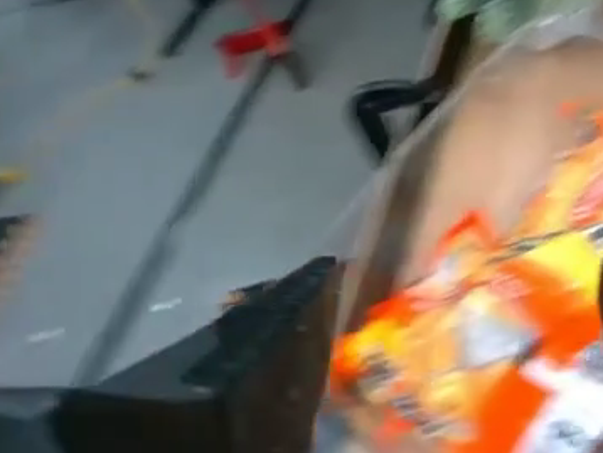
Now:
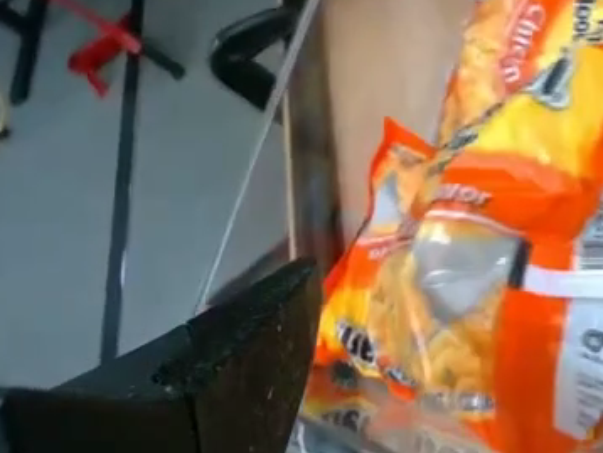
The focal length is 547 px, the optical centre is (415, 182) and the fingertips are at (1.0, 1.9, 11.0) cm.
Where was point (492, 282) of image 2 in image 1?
[506, 355]
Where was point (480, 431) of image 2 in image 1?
out of view
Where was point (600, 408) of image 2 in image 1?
out of view
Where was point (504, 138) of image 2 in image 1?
[552, 259]
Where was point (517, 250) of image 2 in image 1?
[531, 341]
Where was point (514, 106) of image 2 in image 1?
[569, 238]
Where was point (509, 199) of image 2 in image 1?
[539, 303]
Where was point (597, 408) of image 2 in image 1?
out of view
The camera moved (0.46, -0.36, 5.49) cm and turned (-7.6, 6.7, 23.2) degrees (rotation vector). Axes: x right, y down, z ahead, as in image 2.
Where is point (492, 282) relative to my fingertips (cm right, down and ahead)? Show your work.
Match in image 1: (506, 355)
Lens distortion: small
Corrected for the turn = (506, 355) rotated by (7.6, -6.7, -23.2) degrees = (485, 243)
Parallax in y = 243 - 282 = -39 px
Pixels from centre = 243 - 182 = 61 px
Depth = (focal length * move down - pixels from centre * move ahead) / parallax = (547 * (-0.36) - 61 * 5.49) / (-39) = (-196.92 - 334.89) / (-39) = -531.81 / (-39) = 13.6 cm
Right of the camera = (x - centre x) * depth / focal length = (492 - 415) * 13.6 / 547 = 1.9 cm
Down from the camera = (y - centre y) * depth / focal length = (282 - 182) * 13.6 / 547 = 2.5 cm
Offset = (right, down, depth) - fingertips = (1.9, 2.5, 13.6) - (1.0, 1.9, 11.0) = (0.9, 0.6, 2.6) cm
Is that point where the fingertips would close? no
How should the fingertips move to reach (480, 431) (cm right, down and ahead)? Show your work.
Match in image 1: out of view, so can't triangulate
Estimated depth ~ 12.4 cm
Right of the camera = (x - centre x) * depth / focal length = (480 - 415) * 12.4 / 547 = 1.5 cm
Down from the camera = (y - centre y) * depth / focal length = (431 - 182) * 12.4 / 547 = 5.6 cm
Offset = (right, down, depth) - fingertips = (1.5, 5.6, 12.4) - (1.0, 1.9, 11.0) = (0.5, 3.7, 1.4) cm
Is that point where the fingertips would close? no
